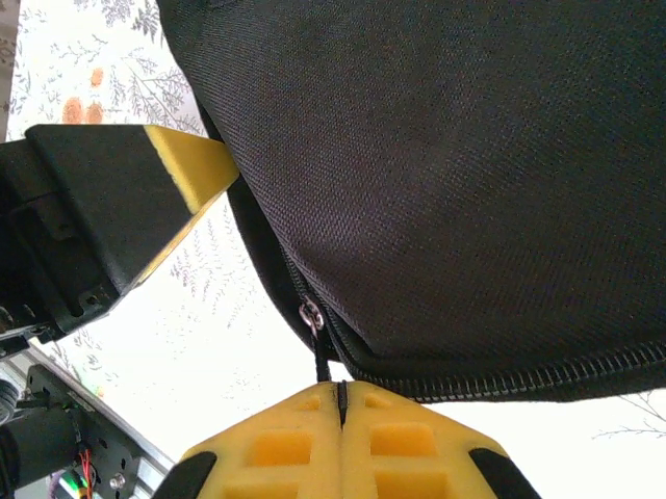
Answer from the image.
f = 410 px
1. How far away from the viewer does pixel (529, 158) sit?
4.1 inches
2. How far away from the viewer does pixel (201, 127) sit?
13.0 inches
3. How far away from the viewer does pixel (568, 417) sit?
8.1 inches
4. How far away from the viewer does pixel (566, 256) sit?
4.0 inches
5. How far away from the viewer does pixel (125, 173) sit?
5.4 inches
